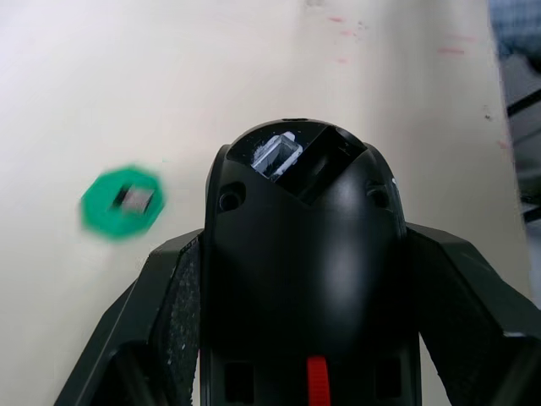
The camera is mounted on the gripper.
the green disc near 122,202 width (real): 4 centimetres
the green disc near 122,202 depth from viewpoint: 19 centimetres
